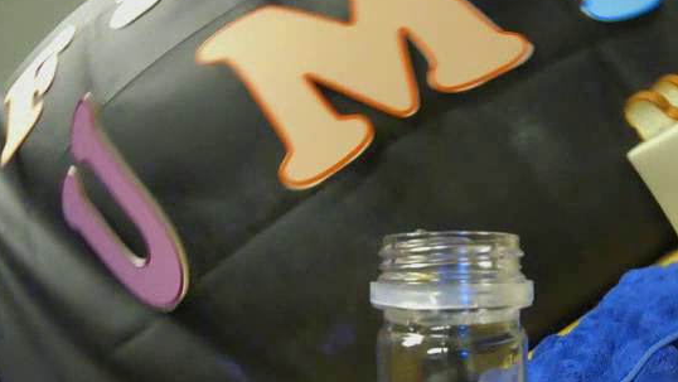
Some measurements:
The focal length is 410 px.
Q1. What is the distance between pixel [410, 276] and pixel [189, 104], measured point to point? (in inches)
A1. It comes to 21 inches.

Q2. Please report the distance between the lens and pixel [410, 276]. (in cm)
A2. Pixel [410, 276] sits about 9 centimetres away.

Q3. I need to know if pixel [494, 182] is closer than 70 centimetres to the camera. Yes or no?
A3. Yes.

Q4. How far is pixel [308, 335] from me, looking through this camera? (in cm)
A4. Roughly 47 centimetres from the viewpoint.

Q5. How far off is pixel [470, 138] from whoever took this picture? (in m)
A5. It's 0.44 metres away.

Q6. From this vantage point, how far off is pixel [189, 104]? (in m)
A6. Around 0.54 metres.

